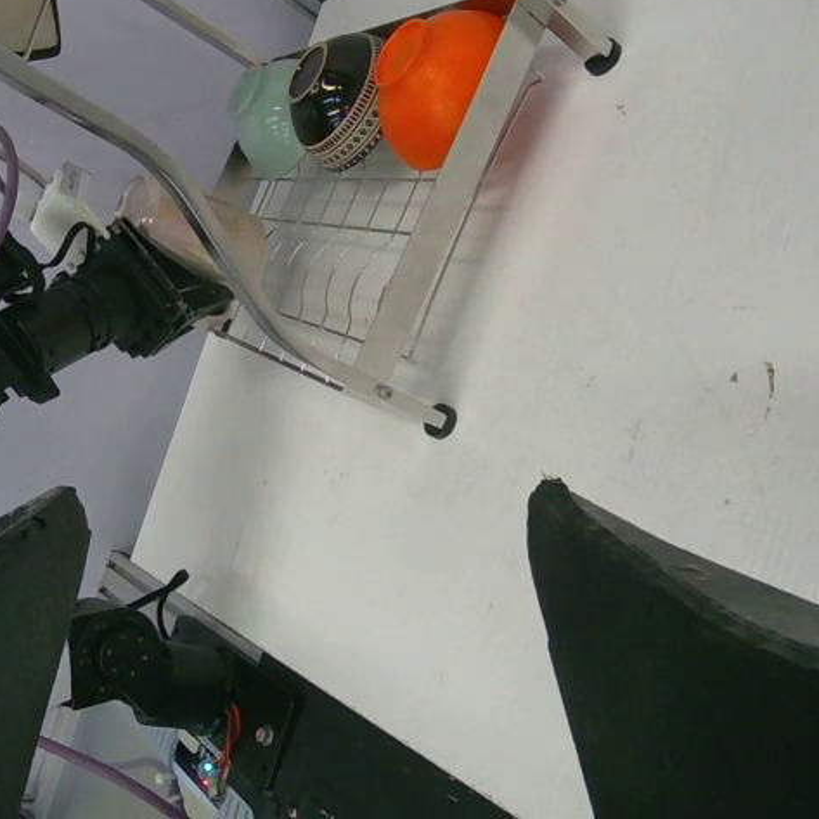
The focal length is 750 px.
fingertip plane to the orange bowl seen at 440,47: 38.7 cm.
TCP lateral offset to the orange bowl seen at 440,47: Right 8.2 cm.
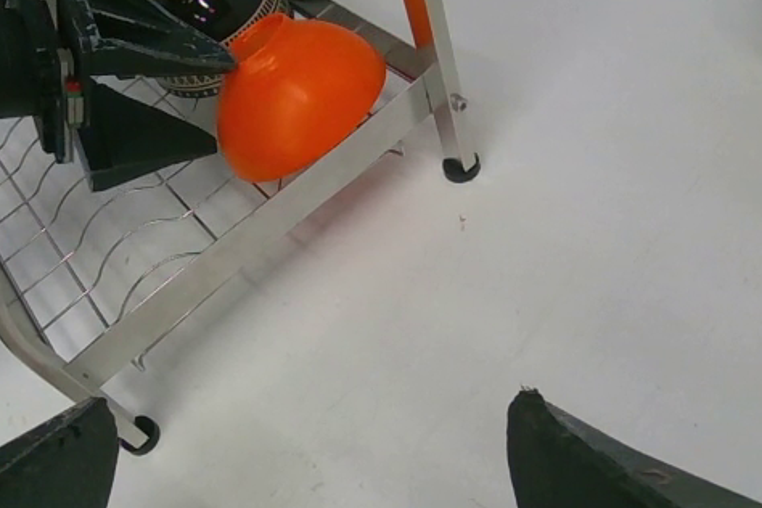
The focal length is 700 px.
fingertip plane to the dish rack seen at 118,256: 23.1 cm.
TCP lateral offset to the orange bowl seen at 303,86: Left 0.6 cm.
